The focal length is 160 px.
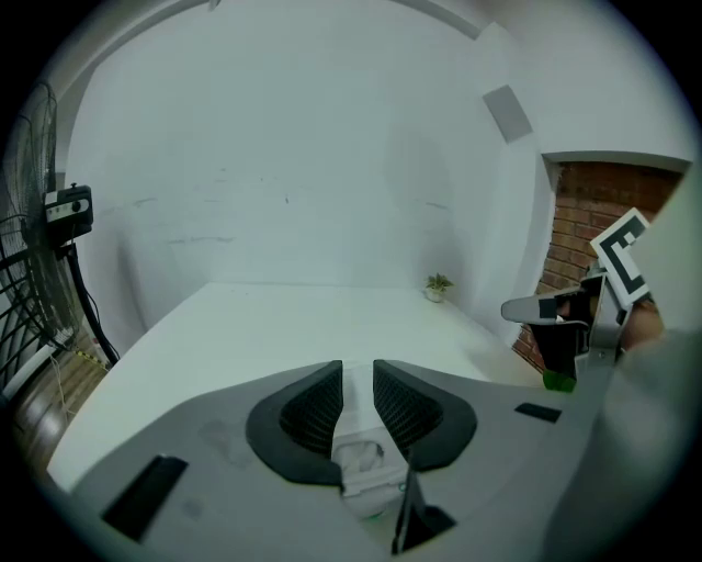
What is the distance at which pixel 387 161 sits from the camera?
41.8 cm

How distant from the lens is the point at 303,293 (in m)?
0.451

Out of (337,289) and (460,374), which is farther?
(337,289)

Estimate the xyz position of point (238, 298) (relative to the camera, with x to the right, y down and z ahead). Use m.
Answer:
(-0.294, 0.047, 0.376)

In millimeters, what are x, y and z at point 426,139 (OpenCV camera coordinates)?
(233, -445, 408)

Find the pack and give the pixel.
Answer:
[362,460]

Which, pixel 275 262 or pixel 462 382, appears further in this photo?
pixel 275 262

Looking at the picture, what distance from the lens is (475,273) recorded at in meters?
0.623

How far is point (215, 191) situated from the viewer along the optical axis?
35.1 centimetres

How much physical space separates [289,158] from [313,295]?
1.251 ft

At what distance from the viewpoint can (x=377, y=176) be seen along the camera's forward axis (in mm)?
429

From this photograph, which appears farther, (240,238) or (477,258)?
(477,258)

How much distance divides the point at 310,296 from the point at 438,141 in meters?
0.639

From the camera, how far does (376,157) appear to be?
40.9 centimetres

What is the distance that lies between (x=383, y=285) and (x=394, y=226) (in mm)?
196

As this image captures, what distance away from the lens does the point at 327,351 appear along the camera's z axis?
0.264 m

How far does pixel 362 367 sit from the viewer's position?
0.787ft

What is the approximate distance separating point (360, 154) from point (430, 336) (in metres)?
0.501
